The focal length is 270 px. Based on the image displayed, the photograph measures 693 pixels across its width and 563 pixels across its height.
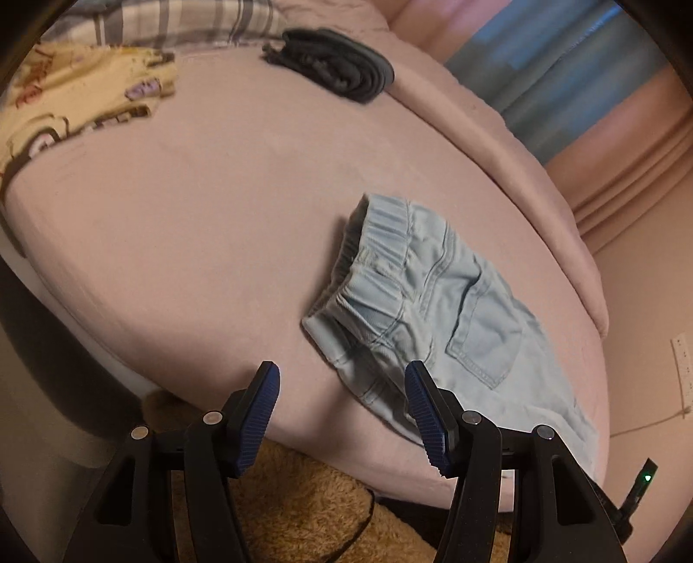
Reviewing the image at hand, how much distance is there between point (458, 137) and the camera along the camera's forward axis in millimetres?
528

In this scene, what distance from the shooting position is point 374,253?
147 millimetres

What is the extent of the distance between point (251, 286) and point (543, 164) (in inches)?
62.72

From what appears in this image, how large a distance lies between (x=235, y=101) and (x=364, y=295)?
0.286 m

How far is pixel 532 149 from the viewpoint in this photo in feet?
3.236

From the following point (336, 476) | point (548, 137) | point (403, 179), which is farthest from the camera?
point (548, 137)

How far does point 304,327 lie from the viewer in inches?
6.33

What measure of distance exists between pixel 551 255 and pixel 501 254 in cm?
44.3

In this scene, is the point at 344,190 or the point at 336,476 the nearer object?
the point at 336,476

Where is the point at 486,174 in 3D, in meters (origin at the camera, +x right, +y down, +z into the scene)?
(0.368, -0.321, 0.580)

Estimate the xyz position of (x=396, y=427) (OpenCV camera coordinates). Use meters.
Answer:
(0.033, 0.087, 0.159)

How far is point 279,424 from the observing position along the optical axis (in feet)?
0.430

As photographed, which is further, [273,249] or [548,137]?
[548,137]

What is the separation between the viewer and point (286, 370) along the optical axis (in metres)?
0.147

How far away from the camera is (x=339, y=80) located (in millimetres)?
334

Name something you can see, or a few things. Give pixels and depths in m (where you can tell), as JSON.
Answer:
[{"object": "waistband", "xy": [380, 256], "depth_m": 0.148}, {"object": "pants", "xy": [454, 330], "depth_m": 0.168}, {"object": "dark folded garment", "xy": [338, 64]}]

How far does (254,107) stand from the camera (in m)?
0.241

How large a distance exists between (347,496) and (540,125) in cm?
160.0
